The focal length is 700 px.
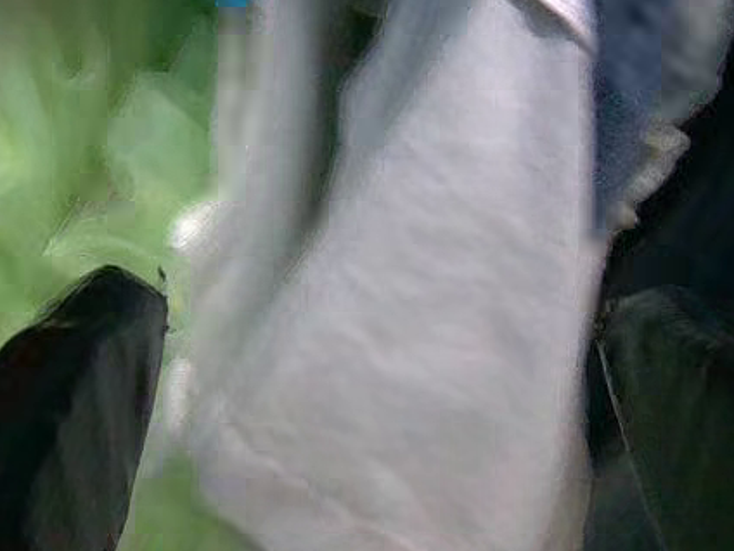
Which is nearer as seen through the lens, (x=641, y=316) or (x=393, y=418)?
(x=641, y=316)

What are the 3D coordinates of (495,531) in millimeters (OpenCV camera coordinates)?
(28, 56, 156)

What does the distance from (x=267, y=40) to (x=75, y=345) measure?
0.14m

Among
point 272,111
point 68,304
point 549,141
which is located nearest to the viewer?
point 68,304

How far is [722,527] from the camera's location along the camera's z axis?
77 millimetres

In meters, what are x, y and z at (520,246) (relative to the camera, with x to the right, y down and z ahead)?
(0.027, -0.005, 0.126)

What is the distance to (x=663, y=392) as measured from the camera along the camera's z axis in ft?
0.29

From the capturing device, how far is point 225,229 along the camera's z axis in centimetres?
22.7

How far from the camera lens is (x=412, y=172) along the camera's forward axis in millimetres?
129

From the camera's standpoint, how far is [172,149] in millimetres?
233

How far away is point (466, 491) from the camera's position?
0.15 metres

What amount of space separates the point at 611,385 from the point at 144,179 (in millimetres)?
176

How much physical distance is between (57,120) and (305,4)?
0.352ft

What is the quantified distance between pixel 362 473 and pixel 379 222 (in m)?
0.06

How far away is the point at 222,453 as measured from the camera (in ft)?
0.54

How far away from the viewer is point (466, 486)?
0.15 metres

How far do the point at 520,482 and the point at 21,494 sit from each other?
11.2 centimetres

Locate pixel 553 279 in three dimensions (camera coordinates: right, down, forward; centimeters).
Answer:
(3.3, 0.1, 12.7)

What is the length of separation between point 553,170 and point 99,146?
0.18 metres

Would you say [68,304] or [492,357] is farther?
[492,357]

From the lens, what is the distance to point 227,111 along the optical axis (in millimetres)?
215

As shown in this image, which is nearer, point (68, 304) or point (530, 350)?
point (68, 304)

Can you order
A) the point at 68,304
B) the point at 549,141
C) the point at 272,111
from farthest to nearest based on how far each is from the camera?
1. the point at 272,111
2. the point at 549,141
3. the point at 68,304
